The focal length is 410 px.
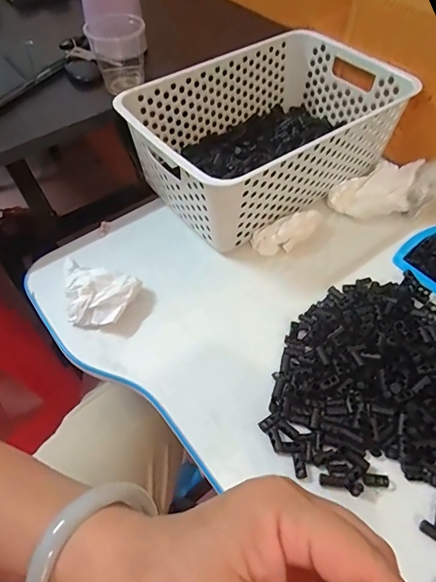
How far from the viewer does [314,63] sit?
57.5 cm

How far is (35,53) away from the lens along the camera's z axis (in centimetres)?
61.4

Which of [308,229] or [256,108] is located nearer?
[308,229]

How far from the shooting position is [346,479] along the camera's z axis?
0.317 m

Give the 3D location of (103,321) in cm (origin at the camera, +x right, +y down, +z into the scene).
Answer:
(-11.2, 3.0, 39.8)

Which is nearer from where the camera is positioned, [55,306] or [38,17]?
[55,306]

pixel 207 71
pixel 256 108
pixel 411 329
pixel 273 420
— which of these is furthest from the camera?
pixel 256 108

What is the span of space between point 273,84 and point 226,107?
0.279 feet

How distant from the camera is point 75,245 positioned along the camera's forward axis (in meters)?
0.475

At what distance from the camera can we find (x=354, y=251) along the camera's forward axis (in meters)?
0.466

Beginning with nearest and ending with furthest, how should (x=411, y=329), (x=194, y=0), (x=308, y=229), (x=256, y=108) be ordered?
(x=411, y=329) < (x=308, y=229) < (x=256, y=108) < (x=194, y=0)

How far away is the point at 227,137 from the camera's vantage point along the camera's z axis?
550mm

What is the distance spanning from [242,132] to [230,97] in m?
0.049

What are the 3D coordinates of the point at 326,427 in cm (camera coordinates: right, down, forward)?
(9.0, 11.4, 33.8)

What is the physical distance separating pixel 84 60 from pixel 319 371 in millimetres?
463

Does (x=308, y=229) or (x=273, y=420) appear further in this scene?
(x=308, y=229)

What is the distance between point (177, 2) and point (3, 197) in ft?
3.555

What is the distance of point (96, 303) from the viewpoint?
0.398m

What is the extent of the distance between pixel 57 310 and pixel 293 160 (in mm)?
282

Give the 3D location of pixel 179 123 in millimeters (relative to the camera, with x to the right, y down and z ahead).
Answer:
(-50, -217, 528)

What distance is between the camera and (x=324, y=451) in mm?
329

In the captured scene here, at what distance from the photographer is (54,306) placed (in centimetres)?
41.7

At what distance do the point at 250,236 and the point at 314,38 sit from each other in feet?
1.023
